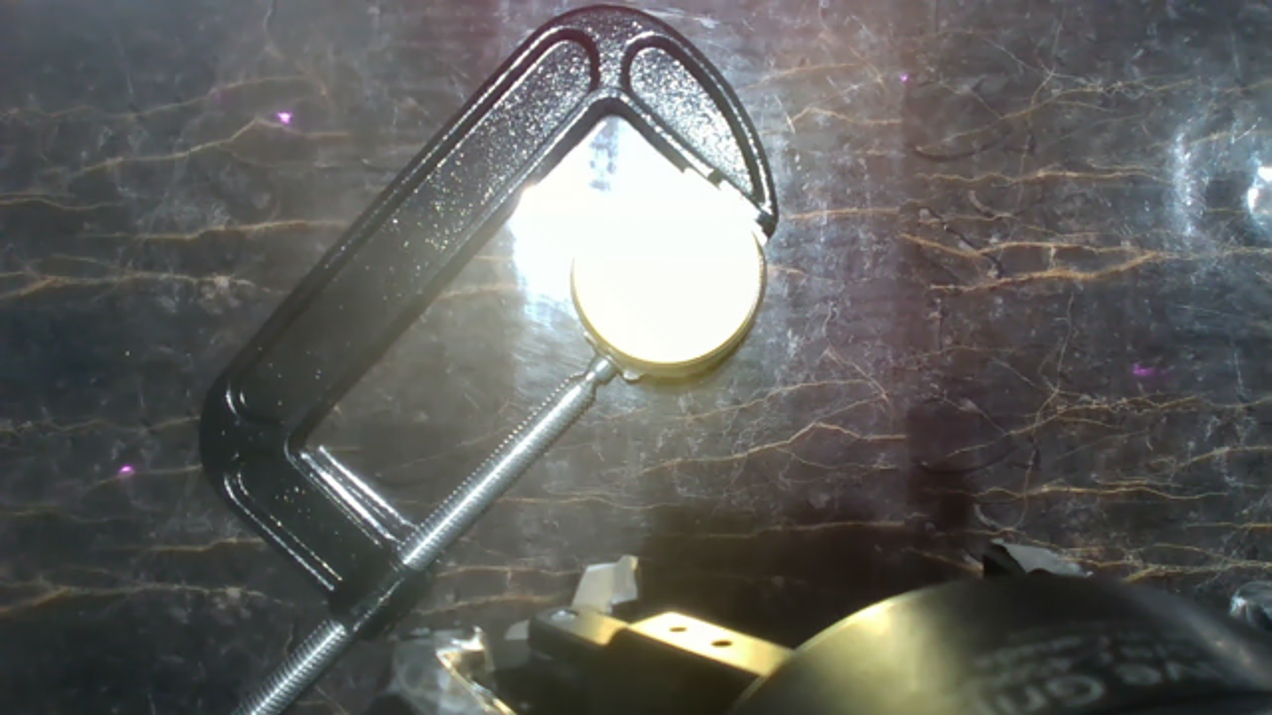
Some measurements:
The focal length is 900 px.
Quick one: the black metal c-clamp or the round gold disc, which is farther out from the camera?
The black metal c-clamp, it's more distant.
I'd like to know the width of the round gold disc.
Around 2.8 inches, I'd say.
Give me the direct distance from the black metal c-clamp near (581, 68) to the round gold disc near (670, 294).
Approximately 5.5 inches.
